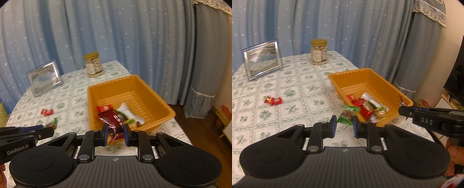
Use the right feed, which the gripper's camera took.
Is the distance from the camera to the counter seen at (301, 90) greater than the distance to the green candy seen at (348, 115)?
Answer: yes
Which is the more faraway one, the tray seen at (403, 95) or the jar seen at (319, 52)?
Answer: the jar
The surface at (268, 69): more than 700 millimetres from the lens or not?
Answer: no
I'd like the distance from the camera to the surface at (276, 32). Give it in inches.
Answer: 21.7 inches
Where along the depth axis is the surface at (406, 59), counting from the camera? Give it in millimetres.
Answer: 1094 millimetres
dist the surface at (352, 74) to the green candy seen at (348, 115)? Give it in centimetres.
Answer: 31.9 centimetres
